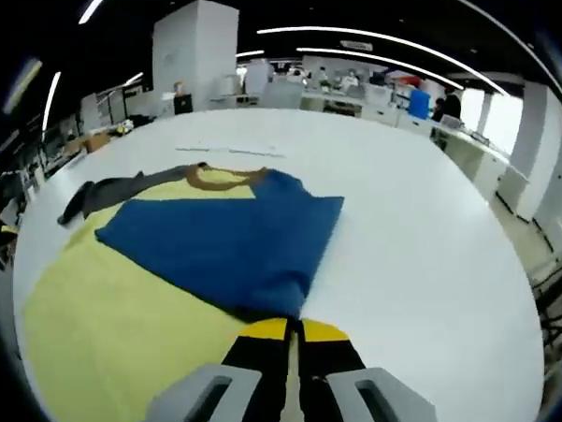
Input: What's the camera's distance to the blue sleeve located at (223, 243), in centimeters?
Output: 17.2 cm
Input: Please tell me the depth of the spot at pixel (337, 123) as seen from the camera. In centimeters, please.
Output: 62.5 cm
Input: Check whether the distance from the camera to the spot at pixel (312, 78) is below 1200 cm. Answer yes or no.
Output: yes
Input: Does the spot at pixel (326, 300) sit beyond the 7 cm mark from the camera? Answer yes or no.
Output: yes
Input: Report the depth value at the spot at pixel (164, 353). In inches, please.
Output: 3.6 in
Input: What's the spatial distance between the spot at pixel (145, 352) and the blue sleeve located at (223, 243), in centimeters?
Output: 11.7 cm
